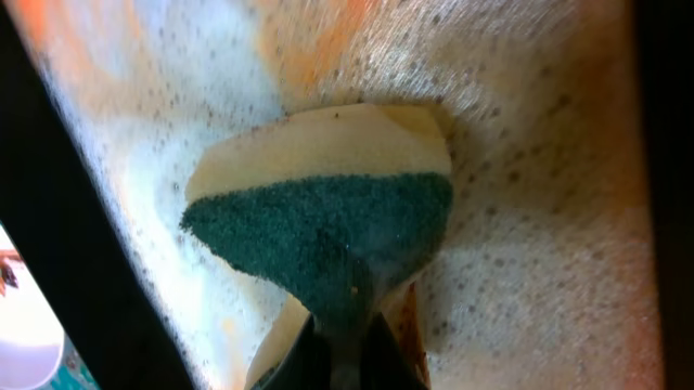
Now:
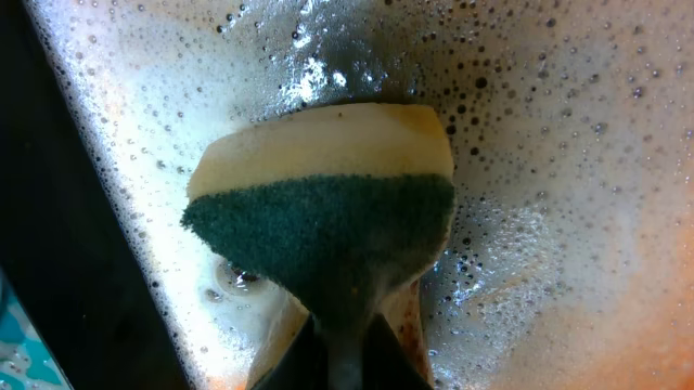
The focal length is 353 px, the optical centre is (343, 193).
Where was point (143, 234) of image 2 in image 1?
[153, 283]
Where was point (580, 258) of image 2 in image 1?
[483, 309]
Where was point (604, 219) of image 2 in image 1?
[494, 275]
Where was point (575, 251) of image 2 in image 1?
[476, 303]
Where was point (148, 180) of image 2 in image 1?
[151, 244]
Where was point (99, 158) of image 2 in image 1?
[119, 230]
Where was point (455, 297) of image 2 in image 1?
hidden
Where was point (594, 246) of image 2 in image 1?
[492, 299]
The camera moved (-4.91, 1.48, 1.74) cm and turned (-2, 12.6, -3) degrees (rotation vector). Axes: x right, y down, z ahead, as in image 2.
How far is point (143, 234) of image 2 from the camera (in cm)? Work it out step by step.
Same point in image 1: (153, 283)
Lens distortion: small
With the camera's turn undone = (153, 283) rotated by (2, -12.6, 3) degrees = (34, 270)
Disparity in x = 34 - 143 = -109 px
Pixels from centre = 34 - 343 = -309 px
Depth = (focal length · move right - pixels from centre · move ahead) / disparity = (353 · (-4.91) - (-309) · 1.74) / (-109) = (-1733.23 - (-537.66)) / (-109) = -1195.57 / (-109) = 11.0 cm
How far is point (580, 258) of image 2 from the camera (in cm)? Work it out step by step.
Same point in image 1: (483, 309)
Lens distortion: small
With the camera's turn undone = (483, 309) rotated by (2, -12.6, 3) degrees = (393, 294)
Disparity in x = 393 - 580 = -187 px
Pixels from centre = 393 - 343 = 50 px
Depth = (focal length · move right - pixels from centre · move ahead) / disparity = (353 · (-4.91) - 50 · 1.74) / (-187) = (-1733.23 - 87) / (-187) = -1820.23 / (-187) = 9.7 cm
